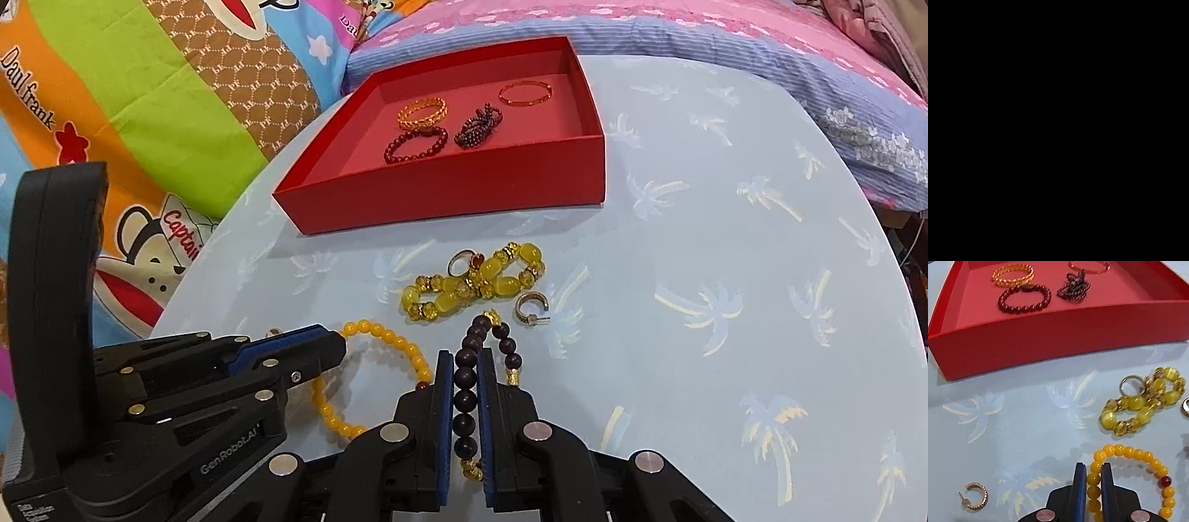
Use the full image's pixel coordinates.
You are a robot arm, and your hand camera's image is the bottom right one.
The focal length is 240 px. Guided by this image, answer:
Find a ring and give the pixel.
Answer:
(1129, 384)

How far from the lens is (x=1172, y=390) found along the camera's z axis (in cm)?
18.0

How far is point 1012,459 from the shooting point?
0.151 metres

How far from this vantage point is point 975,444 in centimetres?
15.8

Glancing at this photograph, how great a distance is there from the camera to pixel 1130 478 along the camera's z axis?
0.463 ft

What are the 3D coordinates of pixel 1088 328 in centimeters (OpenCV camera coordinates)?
(2.2, -4.9, 17.9)

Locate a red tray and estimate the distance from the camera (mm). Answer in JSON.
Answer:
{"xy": [1062, 332], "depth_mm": 177}

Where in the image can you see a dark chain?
(1074, 287)

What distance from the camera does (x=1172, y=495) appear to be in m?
0.130

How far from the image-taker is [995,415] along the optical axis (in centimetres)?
17.1

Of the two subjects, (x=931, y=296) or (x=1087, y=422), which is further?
(x=931, y=296)

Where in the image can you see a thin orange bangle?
(1089, 266)

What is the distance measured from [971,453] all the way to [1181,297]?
0.241m

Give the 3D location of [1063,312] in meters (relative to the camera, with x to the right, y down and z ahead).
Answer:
(0.002, -0.056, 0.162)

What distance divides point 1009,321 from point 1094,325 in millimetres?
64

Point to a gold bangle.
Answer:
[1013, 273]

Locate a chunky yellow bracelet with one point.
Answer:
(1141, 406)

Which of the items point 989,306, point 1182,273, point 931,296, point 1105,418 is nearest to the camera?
point 1105,418

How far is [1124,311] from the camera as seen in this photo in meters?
0.171

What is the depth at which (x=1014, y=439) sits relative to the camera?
0.525 feet

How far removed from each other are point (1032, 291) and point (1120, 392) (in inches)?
6.82

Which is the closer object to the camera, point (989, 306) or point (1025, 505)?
point (1025, 505)

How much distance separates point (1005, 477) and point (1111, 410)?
3.41 inches
